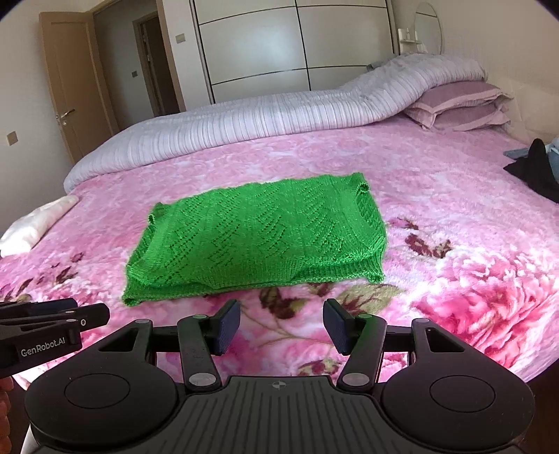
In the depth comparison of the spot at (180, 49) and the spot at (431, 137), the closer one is the spot at (431, 137).
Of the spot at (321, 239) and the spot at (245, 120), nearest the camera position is the spot at (321, 239).
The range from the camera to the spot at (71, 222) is 0.620 m.
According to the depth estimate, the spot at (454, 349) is 0.066 m from the camera.
